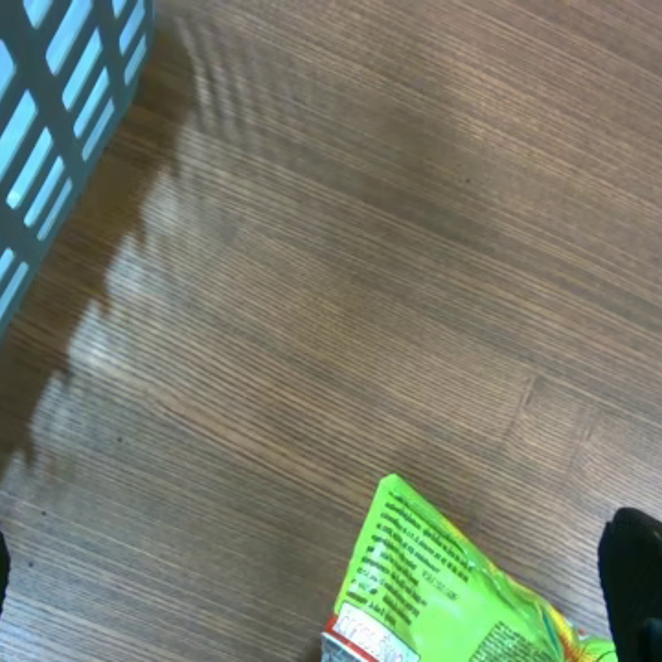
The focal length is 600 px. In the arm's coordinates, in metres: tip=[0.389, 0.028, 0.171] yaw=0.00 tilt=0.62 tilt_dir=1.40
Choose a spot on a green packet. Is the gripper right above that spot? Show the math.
Green packet: at (429, 605)
Spot straight below the gripper: (258, 467)
Offset right in the picture ≈ 0.072 m
Offset up in the picture ≈ -0.056 m
Picture right, in the arm's axes = (cos(yaw), sin(yaw)) = (cos(0.00), sin(0.00)) = (1.000, 0.000)
Picture up, in the arm's axes = (-sin(yaw), cos(yaw)) = (0.000, 1.000)
Move = offset right × picture right + offset up × picture up = 0.072 × (1.000, 0.000) + (-0.056) × (0.000, 1.000) = (0.072, -0.056) m
New position = tip + move = (0.389, 0.028) + (0.072, -0.056) = (0.461, -0.028) m
Length of the move = √(0.072² + (-0.056)²) = 0.091 m
Lined up (within 0.02 m)? 0.091 ≥ 0.02, so no
